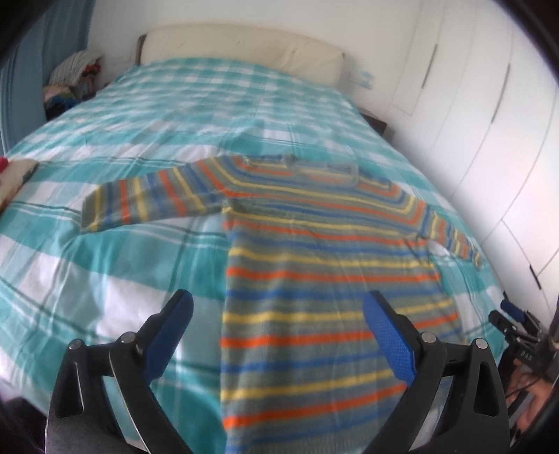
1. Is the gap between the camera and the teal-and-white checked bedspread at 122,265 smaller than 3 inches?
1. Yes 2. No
2
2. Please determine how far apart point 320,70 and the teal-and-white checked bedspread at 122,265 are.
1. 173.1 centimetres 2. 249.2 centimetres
1
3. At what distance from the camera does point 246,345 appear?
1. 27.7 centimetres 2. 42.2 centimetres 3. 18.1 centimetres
3
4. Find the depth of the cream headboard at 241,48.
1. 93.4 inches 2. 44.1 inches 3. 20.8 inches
2
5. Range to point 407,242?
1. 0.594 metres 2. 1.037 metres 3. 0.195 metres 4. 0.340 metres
4
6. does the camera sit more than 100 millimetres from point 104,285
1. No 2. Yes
2
